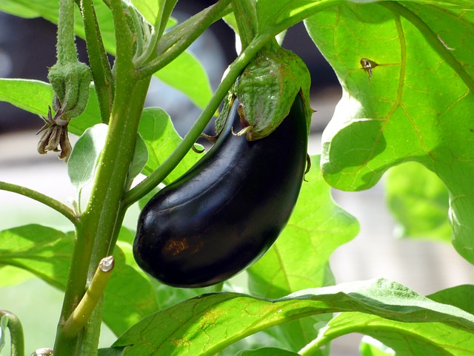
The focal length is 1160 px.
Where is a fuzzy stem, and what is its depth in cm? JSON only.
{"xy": [89, 298], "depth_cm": 63.5}
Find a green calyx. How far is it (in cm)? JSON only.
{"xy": [271, 90], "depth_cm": 71.0}
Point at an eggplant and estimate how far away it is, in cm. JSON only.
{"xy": [225, 205], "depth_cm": 68.4}
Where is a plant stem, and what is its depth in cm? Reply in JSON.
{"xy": [197, 124], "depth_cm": 68.0}
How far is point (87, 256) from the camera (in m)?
0.671
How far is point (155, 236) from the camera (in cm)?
69.3
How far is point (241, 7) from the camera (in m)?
0.718
